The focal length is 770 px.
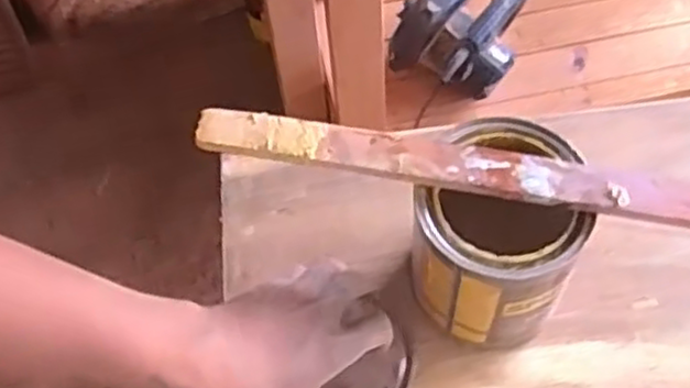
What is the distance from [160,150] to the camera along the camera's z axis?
5.374 feet

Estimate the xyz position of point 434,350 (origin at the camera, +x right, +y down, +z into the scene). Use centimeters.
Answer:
(6.1, 10.6, 53.5)

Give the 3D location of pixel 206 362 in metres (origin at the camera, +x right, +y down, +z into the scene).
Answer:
(-0.075, 0.091, 0.433)

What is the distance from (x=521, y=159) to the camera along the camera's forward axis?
1.460 ft

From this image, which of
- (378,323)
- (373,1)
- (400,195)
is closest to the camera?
(378,323)

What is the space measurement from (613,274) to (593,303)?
28 millimetres

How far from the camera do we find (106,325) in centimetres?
41.4

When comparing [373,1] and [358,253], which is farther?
[373,1]

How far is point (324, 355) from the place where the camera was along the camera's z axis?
0.455 m

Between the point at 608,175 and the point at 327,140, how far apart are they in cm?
16.3

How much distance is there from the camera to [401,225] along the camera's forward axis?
586 millimetres

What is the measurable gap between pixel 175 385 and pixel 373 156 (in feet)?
0.542

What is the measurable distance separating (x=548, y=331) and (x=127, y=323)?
282mm

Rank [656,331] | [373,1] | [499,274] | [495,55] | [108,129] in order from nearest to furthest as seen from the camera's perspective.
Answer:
1. [499,274]
2. [656,331]
3. [373,1]
4. [495,55]
5. [108,129]

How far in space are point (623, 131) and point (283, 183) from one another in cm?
27.5

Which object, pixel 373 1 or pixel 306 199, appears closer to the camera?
pixel 306 199

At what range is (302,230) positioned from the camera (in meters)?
0.589

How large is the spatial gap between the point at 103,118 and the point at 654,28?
1.108m

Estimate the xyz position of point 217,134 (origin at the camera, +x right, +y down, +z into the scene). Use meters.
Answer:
(-0.076, -0.036, 0.465)

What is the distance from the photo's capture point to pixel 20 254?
0.406 metres

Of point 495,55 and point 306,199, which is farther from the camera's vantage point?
point 495,55

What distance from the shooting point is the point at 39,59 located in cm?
166.0

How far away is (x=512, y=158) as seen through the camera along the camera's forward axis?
446mm
